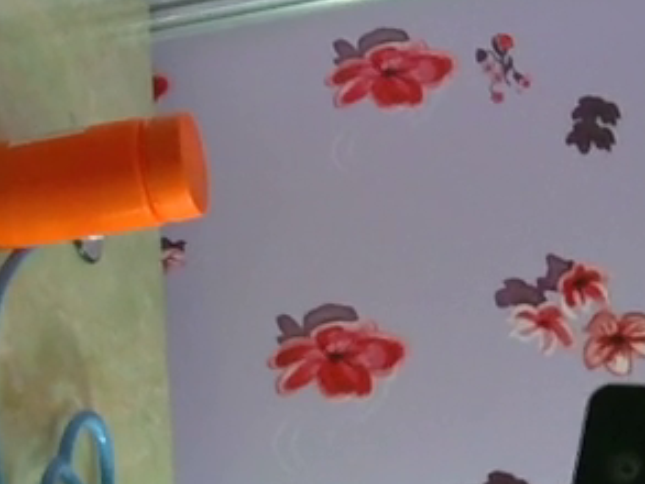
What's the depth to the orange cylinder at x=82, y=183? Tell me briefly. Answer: Maybe 39.8 centimetres.
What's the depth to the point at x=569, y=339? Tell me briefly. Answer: Maybe 74.1 centimetres.
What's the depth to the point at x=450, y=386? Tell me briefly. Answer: Maybe 74.0 centimetres.
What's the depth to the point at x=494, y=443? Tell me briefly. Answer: Maybe 72.1 centimetres.
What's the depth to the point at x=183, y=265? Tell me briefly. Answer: Maybe 80.2 centimetres.
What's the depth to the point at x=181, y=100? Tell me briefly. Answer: Maybe 85.8 centimetres.
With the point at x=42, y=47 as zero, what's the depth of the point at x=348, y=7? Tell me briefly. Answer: Roughly 32.0 centimetres.
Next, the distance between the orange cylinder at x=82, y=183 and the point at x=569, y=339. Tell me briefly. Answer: Estimated: 48.2 centimetres.
